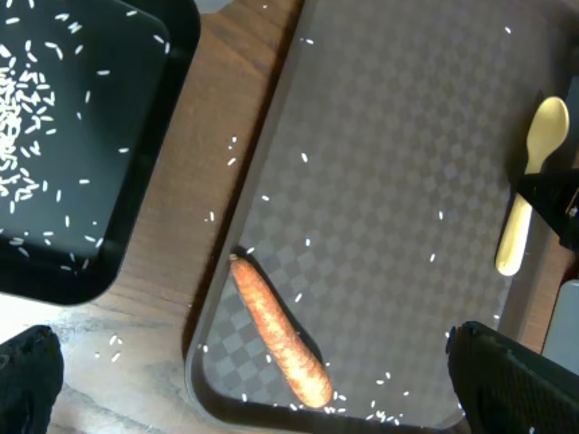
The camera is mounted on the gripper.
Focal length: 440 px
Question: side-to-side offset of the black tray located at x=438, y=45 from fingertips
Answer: right by 5.9 inches

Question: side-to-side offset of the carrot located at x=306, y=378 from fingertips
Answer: right by 1.5 inches

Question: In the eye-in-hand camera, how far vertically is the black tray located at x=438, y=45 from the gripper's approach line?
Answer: up by 1.0 inches

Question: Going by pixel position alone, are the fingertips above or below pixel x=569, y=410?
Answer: above

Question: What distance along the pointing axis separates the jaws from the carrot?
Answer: 5.7 inches

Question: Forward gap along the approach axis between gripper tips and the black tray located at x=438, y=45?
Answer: 11.7 inches

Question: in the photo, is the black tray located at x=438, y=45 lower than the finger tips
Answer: no

